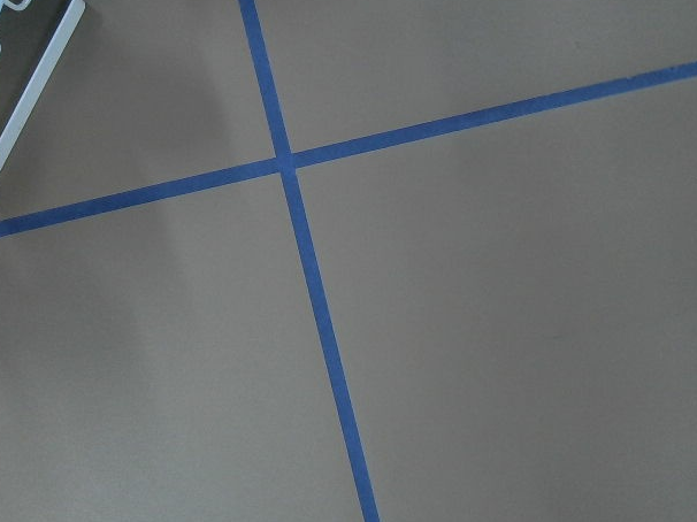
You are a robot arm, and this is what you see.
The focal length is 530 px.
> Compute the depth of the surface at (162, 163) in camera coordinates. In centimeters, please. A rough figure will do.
34 cm
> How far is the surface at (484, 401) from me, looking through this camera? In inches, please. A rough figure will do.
14 in
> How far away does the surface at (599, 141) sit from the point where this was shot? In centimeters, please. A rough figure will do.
36 cm
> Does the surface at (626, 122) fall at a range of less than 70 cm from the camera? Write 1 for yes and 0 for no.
1
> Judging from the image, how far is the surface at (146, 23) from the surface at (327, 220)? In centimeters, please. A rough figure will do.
17 cm
